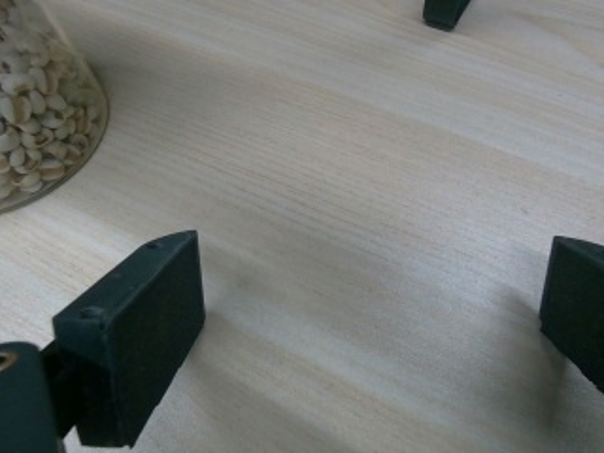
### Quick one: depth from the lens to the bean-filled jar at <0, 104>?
10.5 cm.

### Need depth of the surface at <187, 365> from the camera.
9.7 cm.

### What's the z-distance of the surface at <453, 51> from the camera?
14.3 cm.

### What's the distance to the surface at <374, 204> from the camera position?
11.5 cm.

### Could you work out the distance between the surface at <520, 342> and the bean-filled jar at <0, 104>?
13.8 cm.

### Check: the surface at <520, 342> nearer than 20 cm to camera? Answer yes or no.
Yes.

